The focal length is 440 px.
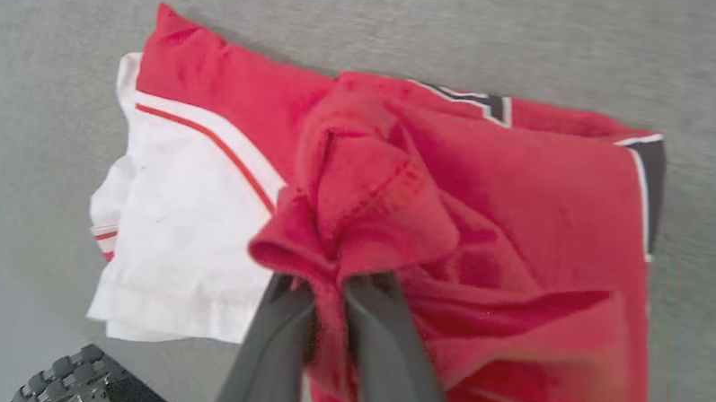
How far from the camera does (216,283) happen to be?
0.207 metres

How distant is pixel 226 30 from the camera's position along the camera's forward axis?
242mm

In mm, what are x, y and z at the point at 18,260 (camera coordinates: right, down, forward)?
(-252, 46, 313)

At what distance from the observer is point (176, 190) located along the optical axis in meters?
0.222

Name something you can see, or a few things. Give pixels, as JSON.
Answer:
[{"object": "garment", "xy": [510, 208]}]

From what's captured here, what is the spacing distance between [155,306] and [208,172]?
68 mm

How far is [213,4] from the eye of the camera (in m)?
0.247

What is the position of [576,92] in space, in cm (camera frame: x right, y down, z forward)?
(8.9, -4.5, 18.5)

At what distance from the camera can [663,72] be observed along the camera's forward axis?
0.579ft

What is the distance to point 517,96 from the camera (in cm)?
19.0

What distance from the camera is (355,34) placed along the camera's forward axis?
0.216 metres

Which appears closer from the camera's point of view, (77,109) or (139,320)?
(139,320)

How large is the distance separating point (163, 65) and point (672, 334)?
0.256 metres

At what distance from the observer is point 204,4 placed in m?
0.250

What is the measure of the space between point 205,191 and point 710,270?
0.688 ft

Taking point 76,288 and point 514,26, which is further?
point 76,288

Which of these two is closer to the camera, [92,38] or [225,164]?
[225,164]

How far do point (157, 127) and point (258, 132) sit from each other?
0.064 meters
